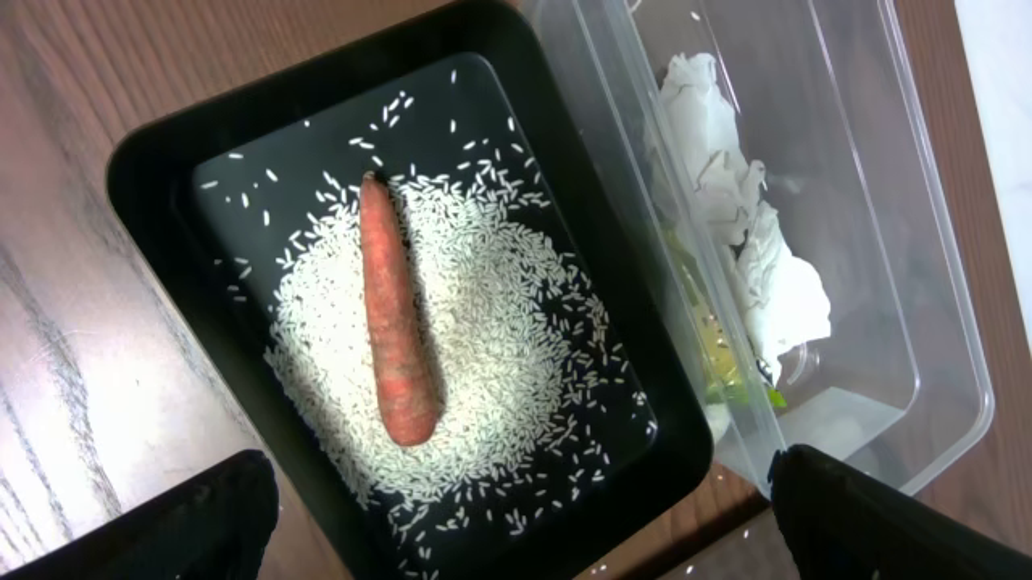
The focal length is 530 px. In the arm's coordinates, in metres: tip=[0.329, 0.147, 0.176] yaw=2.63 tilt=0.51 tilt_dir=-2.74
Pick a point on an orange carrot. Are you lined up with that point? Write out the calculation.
Orange carrot: at (407, 400)
Spot straight below the gripper: (405, 342)
Offset right in the image ≈ 0.001 m
Offset up in the image ≈ -0.028 m
Image right, in the arm's axes = (cos(yaw), sin(yaw)) = (cos(2.63), sin(2.63)) = (-0.872, 0.490)
Image up, in the arm's axes = (-sin(yaw), cos(yaw)) = (-0.490, -0.872)
Move = offset right × image right + offset up × image up = 0.001 × (-0.872, 0.490) + (-0.028) × (-0.490, -0.872) = (0.013, 0.025) m
Goal = tip + move = (0.329, 0.147) + (0.013, 0.025) = (0.342, 0.172) m
Length of the move = √(0.013² + 0.025²) = 0.028 m
Lined up (within 0.02 m)? 0.028 ≥ 0.02, so no
